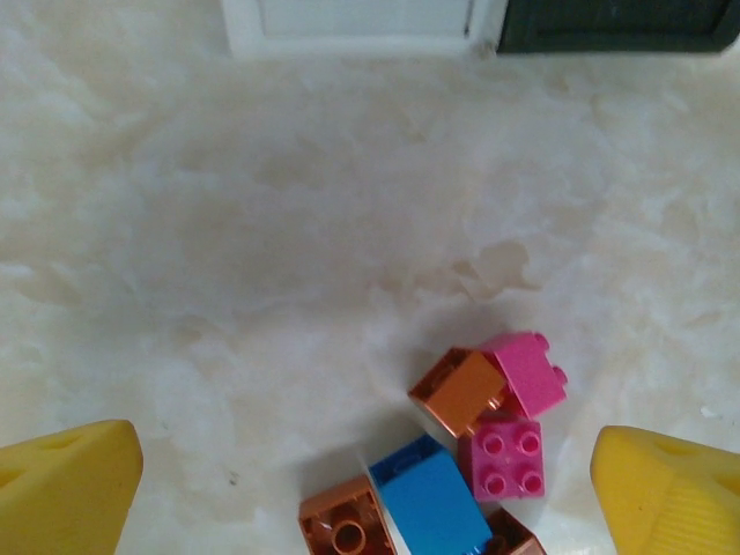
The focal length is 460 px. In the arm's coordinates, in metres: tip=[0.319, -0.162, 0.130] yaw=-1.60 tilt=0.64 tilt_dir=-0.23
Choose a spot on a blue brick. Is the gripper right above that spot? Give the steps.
Blue brick: at (424, 494)
Going straight down, the gripper lands at: (327, 400)
Error right in the image ≈ 0.036 m
Error up in the image ≈ -0.033 m
Image right, in the arm's axes = (cos(yaw), sin(yaw)) = (cos(-1.60), sin(-1.60)) = (-0.029, -1.000)
Image up, in the arm's axes = (-sin(yaw), cos(yaw)) = (1.000, -0.029)
Move = error right × image right + error up × image up = 0.036 × (-0.029, -1.000) + (-0.033) × (1.000, -0.029) = (-0.034, -0.035) m
Target = tip + move = (0.319, -0.162) + (-0.034, -0.035) = (0.285, -0.197) m
Distance to move = √((-0.034)² + (-0.035)²) = 0.049 m
Lined up (within 0.02 m)? 0.049 ≥ 0.02, so no
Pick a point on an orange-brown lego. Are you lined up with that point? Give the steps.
Orange-brown lego: at (464, 386)
Going straight down, the gripper lands at: (327, 400)
Error right in the image ≈ 0.053 m
Error up in the image ≈ 0.008 m
Image right, in the arm's axes = (cos(yaw), sin(yaw)) = (cos(-1.60), sin(-1.60)) = (-0.029, -1.000)
Image up, in the arm's axes = (-sin(yaw), cos(yaw)) = (1.000, -0.029)
Move = error right × image right + error up × image up = 0.053 × (-0.029, -1.000) + 0.008 × (1.000, -0.029) = (0.006, -0.053) m
Target = tip + move = (0.319, -0.162) + (0.006, -0.053) = (0.325, -0.215) m
Distance to move = √(0.006² + (-0.053)²) = 0.053 m
Lined up (within 0.02 m)? 0.053 ≥ 0.02, so no
